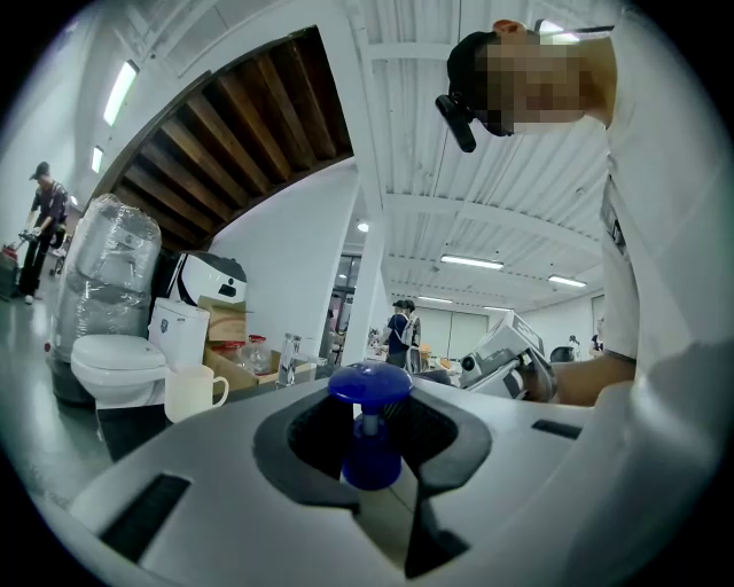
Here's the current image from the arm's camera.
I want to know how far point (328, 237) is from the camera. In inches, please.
approximately 56.7 in
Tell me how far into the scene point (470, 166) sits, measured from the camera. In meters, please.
approximately 1.467 m
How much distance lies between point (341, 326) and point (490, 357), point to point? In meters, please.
approximately 5.794 m
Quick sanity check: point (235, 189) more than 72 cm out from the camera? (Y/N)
Y
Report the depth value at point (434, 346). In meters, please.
approximately 4.701 m
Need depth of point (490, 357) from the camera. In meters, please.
approximately 0.171 m
